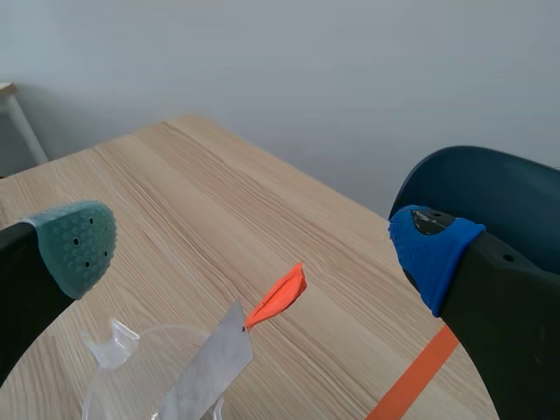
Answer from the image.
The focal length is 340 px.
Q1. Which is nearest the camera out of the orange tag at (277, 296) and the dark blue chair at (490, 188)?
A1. The orange tag.

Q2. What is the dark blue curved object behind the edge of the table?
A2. A chair

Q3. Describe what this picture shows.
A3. Two gripper fingers with rubbery tips, one teal and one blue, reach over a light wood table holding a clear plastic item and a flat grey piece with an orange end, with a dark blue chair and a pale wall behind.

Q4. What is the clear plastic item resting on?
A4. The clear plastic item is on a wooden table.

